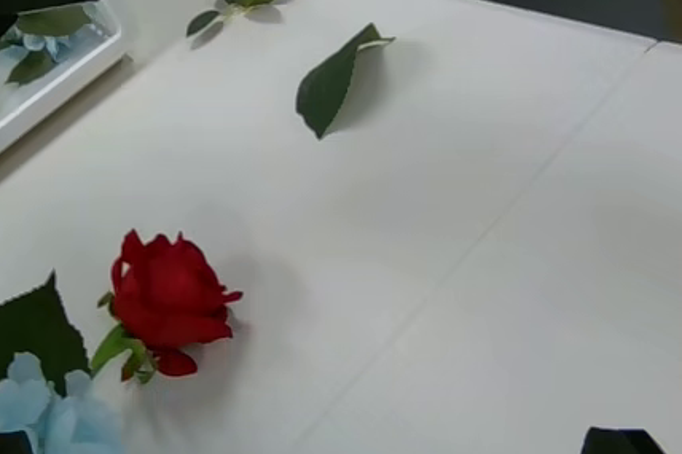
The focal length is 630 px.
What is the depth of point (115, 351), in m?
0.358
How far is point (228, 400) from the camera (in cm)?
35.5
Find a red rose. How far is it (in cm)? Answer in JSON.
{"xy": [163, 295], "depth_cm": 35.1}
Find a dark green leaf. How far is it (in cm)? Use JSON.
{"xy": [319, 97], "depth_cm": 49.2}
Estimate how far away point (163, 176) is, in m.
0.524
